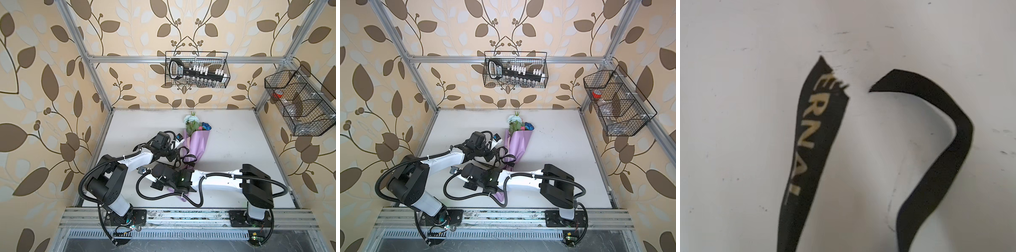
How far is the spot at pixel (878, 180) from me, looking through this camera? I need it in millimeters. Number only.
276
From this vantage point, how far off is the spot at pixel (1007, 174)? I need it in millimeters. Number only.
351
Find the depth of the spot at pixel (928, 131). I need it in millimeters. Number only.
329
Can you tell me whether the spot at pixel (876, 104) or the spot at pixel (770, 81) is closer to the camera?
spot at pixel (770, 81)
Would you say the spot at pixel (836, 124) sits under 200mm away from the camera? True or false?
True.
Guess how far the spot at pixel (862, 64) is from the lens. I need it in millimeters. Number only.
330
